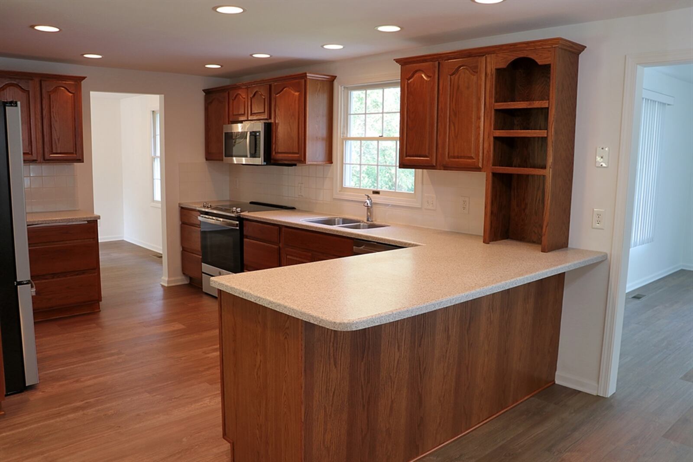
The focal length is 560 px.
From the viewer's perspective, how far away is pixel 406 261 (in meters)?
3.01

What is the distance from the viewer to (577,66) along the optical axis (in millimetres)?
3357

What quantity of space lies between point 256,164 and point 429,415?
3.28 m

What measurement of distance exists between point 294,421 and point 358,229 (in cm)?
258

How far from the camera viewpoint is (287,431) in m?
2.25

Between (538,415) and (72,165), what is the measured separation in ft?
15.2

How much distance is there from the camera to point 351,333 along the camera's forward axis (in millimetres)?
2332

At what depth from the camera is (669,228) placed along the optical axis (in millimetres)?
6793

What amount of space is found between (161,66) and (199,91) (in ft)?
2.41

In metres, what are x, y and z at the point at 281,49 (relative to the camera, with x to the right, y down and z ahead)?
(-0.51, -1.42, 4.38)

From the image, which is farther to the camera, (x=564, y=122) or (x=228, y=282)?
(x=564, y=122)

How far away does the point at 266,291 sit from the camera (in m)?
2.27

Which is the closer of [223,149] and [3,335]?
[3,335]

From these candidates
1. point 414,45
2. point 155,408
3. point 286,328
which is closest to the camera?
point 286,328

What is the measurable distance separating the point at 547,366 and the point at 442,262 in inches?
46.0

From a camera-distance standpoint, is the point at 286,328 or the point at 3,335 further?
the point at 3,335

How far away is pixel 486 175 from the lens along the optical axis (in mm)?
3547

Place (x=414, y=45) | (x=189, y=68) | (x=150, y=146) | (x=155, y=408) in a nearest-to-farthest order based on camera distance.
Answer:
(x=155, y=408) < (x=414, y=45) < (x=189, y=68) < (x=150, y=146)

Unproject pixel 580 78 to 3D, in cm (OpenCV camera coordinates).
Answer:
(142, -92, 338)

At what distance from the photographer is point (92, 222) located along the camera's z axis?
4938 mm

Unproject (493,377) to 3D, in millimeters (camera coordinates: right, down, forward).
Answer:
(811, 809, 3090)

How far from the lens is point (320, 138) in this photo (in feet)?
16.4

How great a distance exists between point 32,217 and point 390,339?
371 cm
